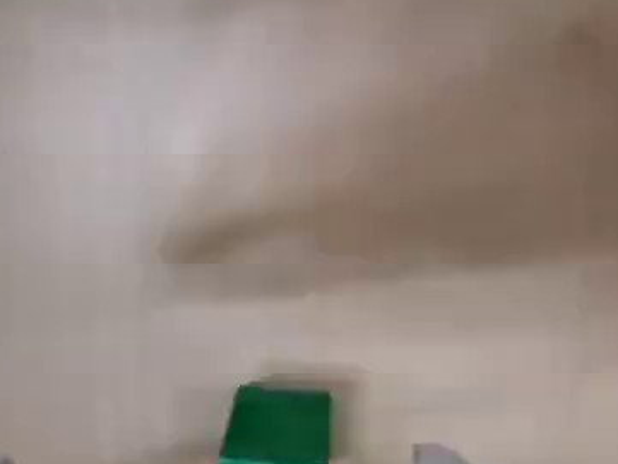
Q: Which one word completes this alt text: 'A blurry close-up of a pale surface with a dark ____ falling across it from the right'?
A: Shadow
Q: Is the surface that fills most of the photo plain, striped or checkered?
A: Plain, without a pattern
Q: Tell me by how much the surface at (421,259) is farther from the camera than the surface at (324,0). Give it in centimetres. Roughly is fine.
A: That's about 2 centimetres.
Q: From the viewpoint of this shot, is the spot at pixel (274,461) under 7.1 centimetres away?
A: No.
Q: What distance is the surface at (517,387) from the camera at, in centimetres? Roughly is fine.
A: Depth: 14 centimetres.
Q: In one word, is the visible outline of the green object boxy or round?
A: Boxy
